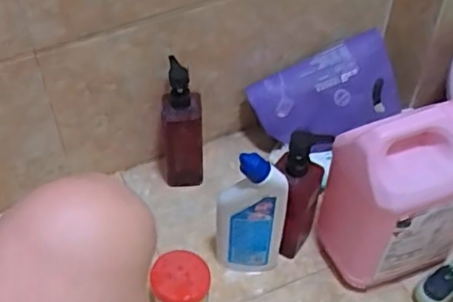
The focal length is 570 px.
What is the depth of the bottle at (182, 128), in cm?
74.9
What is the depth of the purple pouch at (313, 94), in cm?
79.0
